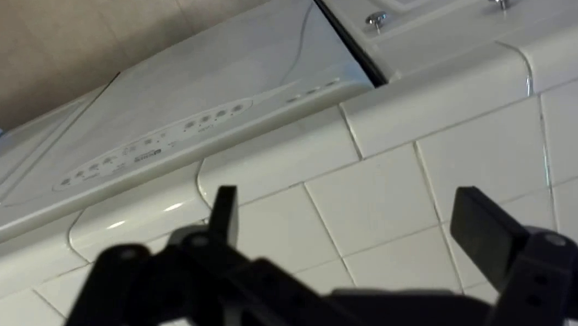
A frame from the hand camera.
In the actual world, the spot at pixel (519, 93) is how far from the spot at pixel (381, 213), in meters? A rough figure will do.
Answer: approx. 0.17 m
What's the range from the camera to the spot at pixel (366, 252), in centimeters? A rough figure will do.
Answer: approx. 45 cm
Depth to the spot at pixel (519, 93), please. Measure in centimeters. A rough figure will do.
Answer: approx. 36 cm
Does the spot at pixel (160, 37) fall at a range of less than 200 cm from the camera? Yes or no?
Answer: yes
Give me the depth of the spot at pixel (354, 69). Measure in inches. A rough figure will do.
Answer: approx. 18 in
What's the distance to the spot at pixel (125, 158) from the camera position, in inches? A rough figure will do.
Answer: approx. 20 in
